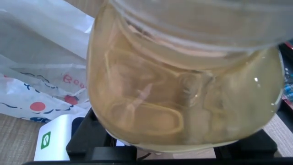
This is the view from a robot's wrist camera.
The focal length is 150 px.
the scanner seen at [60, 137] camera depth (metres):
0.185
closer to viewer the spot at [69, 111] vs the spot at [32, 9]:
spot at [69, 111]
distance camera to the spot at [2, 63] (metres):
0.215
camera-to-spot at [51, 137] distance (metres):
0.188
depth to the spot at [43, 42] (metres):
0.289
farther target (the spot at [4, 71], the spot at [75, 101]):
spot at [75, 101]
